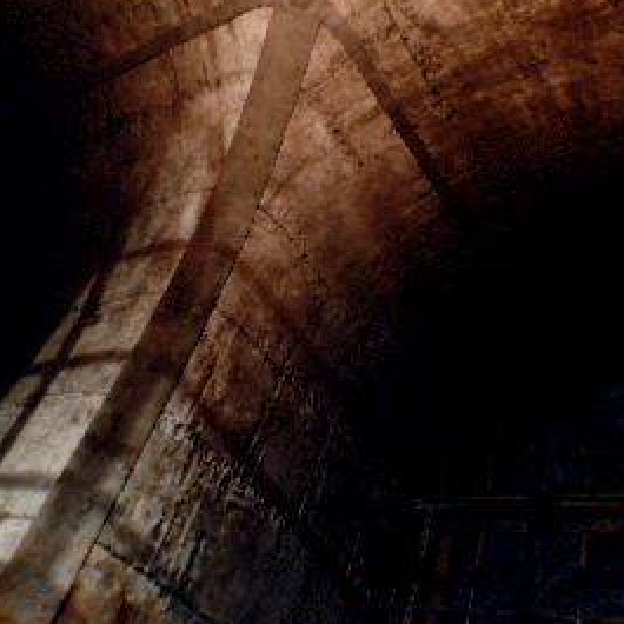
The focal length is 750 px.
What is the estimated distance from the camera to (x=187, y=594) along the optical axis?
1961 millimetres

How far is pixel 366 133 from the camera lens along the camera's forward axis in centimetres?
229

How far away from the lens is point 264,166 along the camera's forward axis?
87.5 inches

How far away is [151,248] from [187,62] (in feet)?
1.94

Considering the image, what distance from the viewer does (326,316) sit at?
2.44 m

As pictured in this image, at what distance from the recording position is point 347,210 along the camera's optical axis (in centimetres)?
239

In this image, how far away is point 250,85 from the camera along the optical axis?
85.7 inches

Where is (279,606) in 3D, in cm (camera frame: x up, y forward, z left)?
(-80, 221, 8)

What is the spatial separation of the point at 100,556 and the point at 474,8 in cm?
170

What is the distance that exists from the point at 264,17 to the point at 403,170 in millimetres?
647

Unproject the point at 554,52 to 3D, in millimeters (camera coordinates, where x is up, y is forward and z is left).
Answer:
(754, 2065, -702)

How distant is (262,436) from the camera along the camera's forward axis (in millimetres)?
2238

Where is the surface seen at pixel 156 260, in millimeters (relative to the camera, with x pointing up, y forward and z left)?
(165, 2253, 452)

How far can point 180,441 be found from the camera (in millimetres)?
2005

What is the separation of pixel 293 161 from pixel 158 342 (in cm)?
67

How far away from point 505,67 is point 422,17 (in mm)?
291

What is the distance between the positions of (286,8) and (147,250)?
0.83m

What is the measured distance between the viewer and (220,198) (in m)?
2.22
